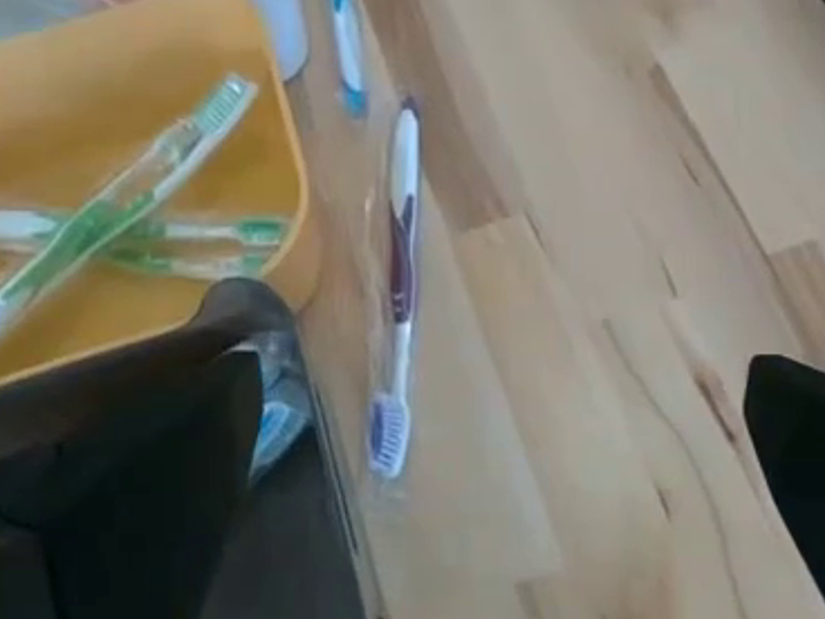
Depth-wise, along the approach, the orange tray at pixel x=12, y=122 lies in front of the fingers by 236 mm.
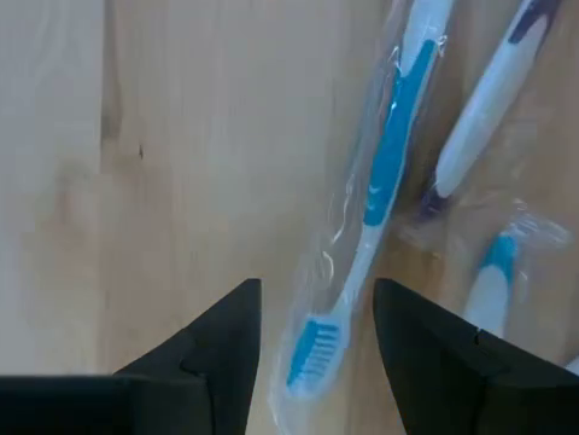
Depth-wise, along the approach, the pale-handled toothbrush at pixel x=485, y=313 lies in front of the fingers by 19 mm.
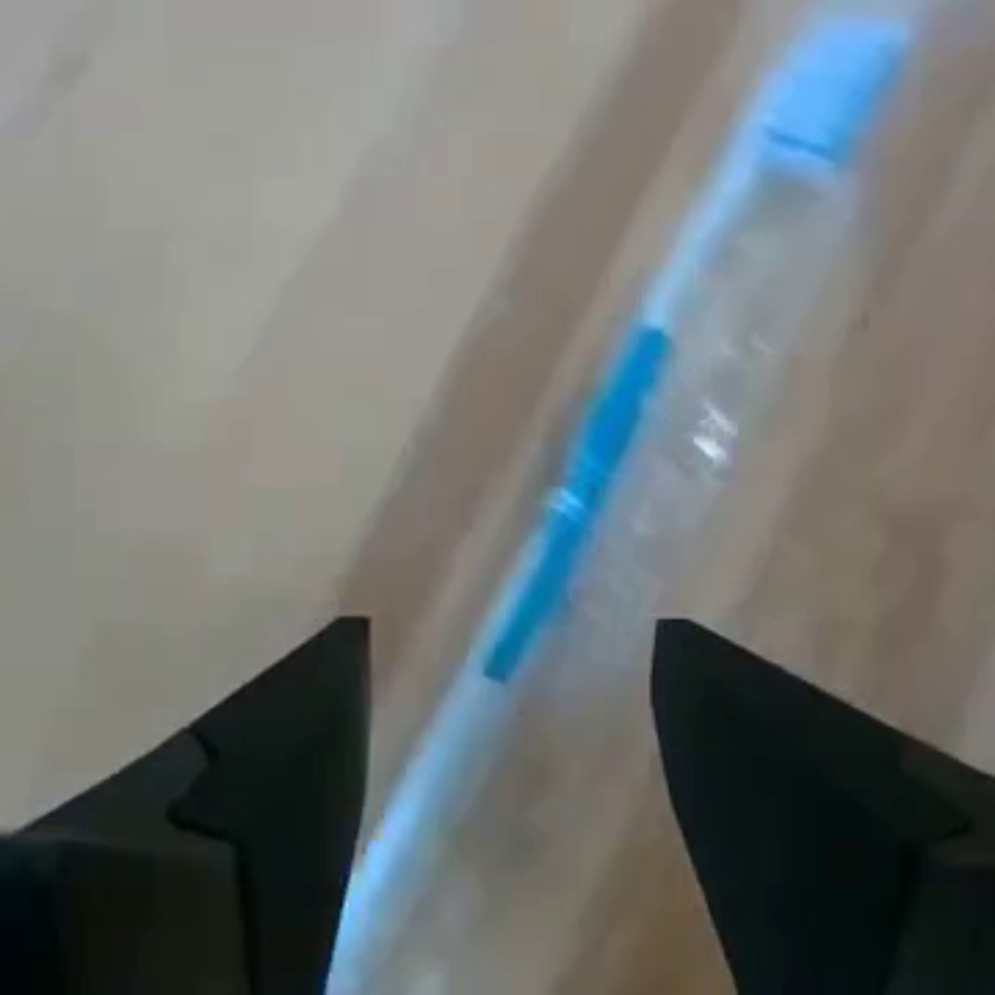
Depth-wise, along the approach, the toothbrush at pixel x=811, y=111 lies in front of the fingers by 73 mm.
